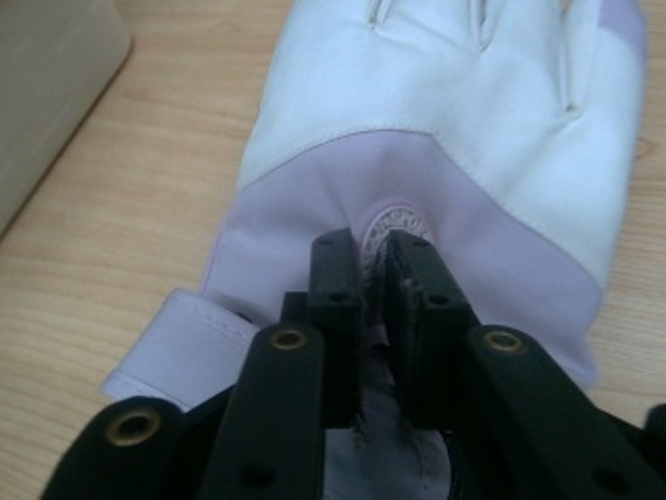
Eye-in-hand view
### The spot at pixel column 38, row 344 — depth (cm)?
Its depth is about 18.3 cm.

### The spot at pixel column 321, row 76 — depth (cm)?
Its depth is about 10.3 cm.

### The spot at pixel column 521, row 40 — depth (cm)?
Its depth is about 11.2 cm.

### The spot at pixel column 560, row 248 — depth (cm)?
Its depth is about 10.4 cm.

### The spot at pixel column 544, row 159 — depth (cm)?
Its depth is about 10.4 cm.

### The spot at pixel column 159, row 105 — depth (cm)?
Its depth is about 24.0 cm.

